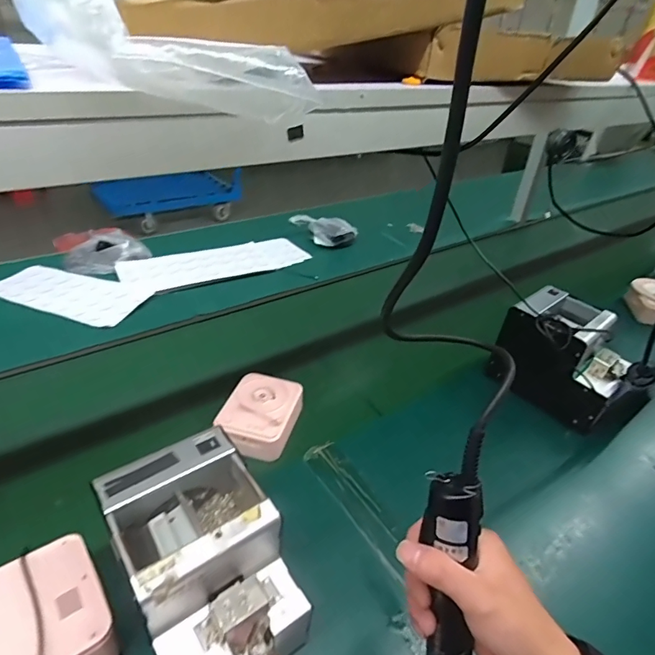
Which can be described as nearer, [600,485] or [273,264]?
[600,485]

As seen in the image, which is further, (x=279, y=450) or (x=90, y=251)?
(x=90, y=251)

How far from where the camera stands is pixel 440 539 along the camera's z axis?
324mm

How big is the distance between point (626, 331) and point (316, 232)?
0.749 metres

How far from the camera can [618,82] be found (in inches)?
27.11

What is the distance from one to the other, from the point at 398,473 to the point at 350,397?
14.4cm

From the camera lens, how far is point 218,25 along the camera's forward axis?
0.341m

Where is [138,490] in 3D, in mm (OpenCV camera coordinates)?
(-167, 144, 399)

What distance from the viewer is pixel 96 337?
840 mm

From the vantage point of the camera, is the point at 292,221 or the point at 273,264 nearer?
the point at 273,264

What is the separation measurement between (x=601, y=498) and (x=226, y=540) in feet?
2.077

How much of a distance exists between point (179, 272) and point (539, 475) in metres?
0.809

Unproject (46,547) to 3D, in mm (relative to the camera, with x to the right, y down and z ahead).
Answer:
(-279, 219, 450)

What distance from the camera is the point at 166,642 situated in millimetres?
364

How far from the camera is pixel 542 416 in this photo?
0.744m

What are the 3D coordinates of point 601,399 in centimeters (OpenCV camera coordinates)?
(40.3, 10.7, 66.7)

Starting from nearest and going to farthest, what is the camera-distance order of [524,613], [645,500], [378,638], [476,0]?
[476,0] < [524,613] < [378,638] < [645,500]

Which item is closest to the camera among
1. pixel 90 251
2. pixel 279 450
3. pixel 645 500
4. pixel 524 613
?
pixel 524 613

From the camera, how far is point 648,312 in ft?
3.258

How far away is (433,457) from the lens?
69.8 cm

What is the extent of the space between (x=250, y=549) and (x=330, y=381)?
397 millimetres

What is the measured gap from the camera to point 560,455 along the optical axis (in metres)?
0.736

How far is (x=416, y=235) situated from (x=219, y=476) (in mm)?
992
